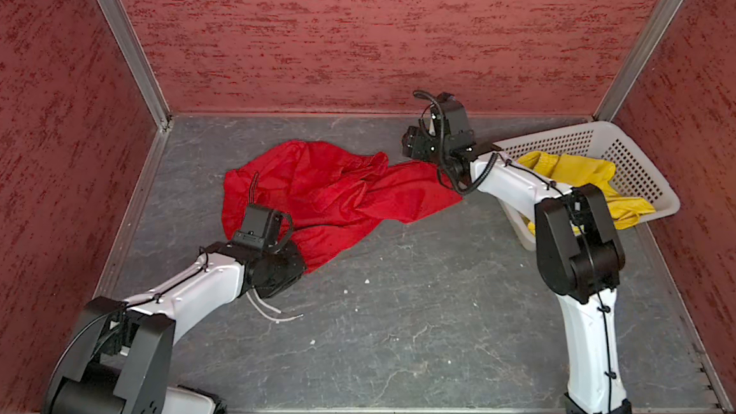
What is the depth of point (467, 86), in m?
1.20
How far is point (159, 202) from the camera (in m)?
1.06
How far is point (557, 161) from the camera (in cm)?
106.1
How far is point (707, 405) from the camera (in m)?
0.81
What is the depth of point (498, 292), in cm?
93.4
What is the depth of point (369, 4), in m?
1.01
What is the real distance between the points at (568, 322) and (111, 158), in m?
0.96
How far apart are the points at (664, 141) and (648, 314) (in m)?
0.39
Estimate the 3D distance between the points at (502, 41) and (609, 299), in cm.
66.5
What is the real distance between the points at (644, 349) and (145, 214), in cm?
106.5
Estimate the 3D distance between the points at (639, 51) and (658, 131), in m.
0.20
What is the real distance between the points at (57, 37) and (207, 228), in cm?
46.9
